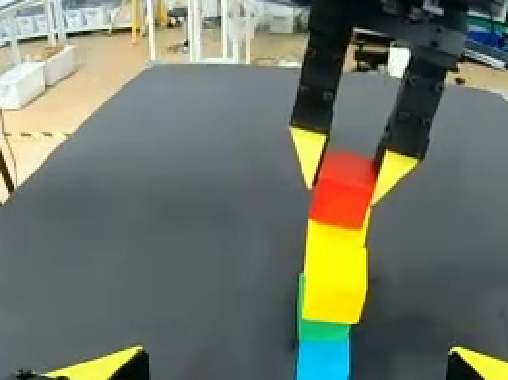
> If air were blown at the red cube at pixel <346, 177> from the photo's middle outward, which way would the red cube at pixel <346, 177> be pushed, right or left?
right
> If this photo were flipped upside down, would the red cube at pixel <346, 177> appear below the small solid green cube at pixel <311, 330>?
yes
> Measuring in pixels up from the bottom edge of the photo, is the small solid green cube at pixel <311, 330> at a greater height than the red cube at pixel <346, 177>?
no
